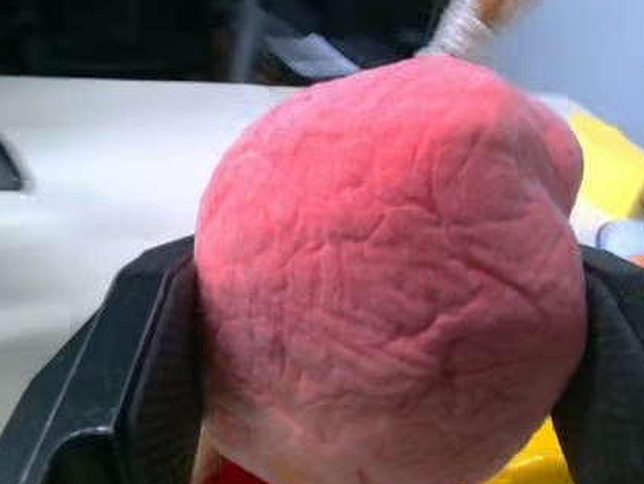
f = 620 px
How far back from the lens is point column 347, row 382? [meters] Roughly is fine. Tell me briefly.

The z-distance from the camera to point column 347, row 382 is 0.07 meters.

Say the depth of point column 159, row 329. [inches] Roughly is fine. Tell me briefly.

Point column 159, row 329 has a depth from the camera of 3 inches.

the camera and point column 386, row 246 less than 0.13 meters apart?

yes

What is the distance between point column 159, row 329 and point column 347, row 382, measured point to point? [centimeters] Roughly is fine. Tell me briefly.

The distance from point column 159, row 329 to point column 347, row 382 is 2 centimeters.

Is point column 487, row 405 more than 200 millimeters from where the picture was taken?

no

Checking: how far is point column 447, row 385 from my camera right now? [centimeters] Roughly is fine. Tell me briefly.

In camera coordinates, point column 447, row 385 has a depth of 7 centimeters.

